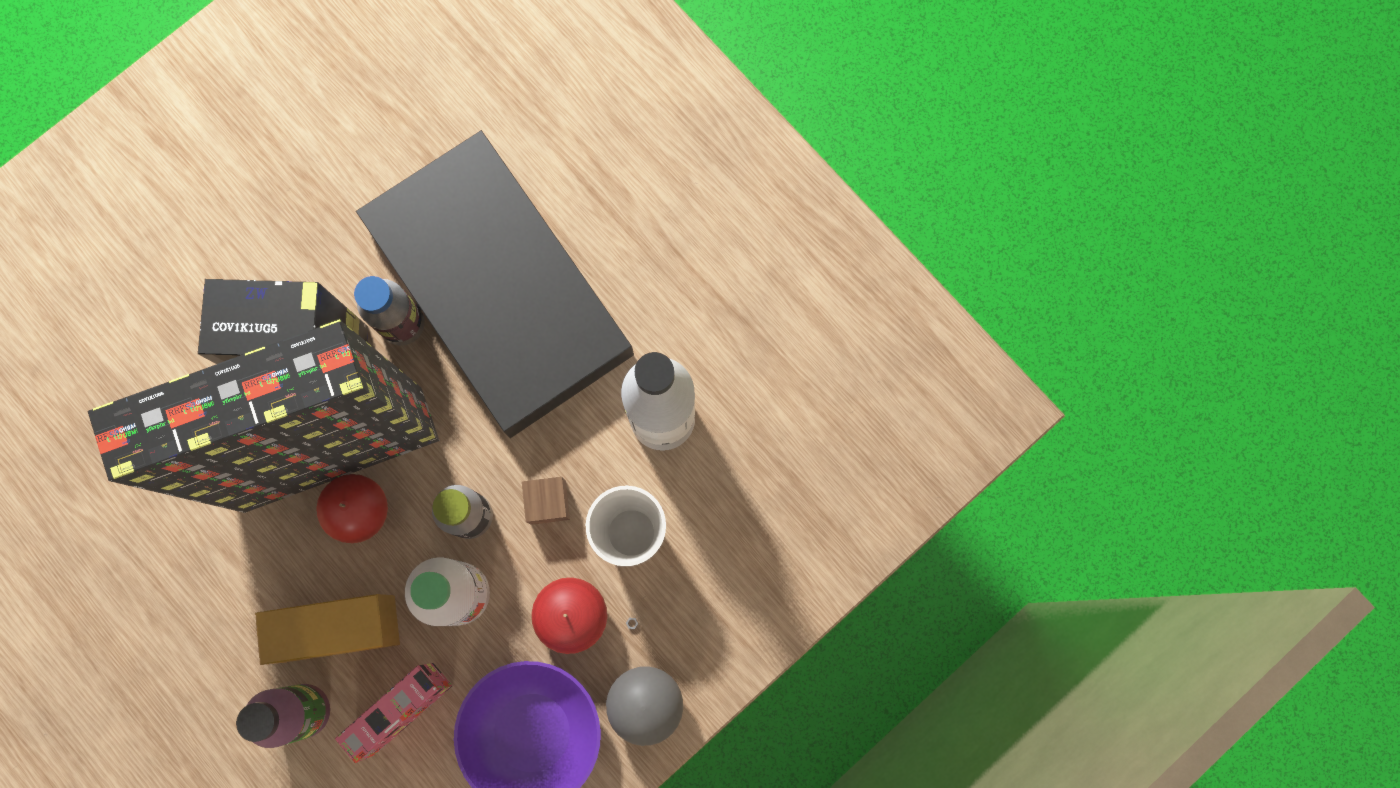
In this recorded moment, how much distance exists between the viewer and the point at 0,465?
1.21 meters

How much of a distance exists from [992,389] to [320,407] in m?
0.61

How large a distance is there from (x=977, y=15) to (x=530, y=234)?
1211 mm

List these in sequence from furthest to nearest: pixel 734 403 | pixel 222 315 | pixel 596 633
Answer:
pixel 734 403 → pixel 596 633 → pixel 222 315

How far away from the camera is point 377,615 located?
1.12 metres

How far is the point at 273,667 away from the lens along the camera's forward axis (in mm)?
1176

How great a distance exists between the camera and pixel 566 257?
1195 millimetres

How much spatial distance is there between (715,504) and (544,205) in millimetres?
326

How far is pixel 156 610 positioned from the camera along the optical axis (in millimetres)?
1184

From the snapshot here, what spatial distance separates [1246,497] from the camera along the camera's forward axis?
2.01m

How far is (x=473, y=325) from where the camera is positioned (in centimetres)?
118.4

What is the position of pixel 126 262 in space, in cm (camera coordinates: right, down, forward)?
(-53.9, -12.3, 123.8)

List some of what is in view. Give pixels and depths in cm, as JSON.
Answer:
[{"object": "bottle", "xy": [462, 512], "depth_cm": 110.6}, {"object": "block", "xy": [545, 500], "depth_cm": 116.5}]

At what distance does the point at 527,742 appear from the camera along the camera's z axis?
116.1 cm

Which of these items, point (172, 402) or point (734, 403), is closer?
point (172, 402)

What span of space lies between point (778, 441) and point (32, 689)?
702 mm

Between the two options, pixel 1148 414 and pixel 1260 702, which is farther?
pixel 1148 414

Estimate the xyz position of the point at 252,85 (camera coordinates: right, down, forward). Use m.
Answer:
(-0.430, -0.297, 1.268)
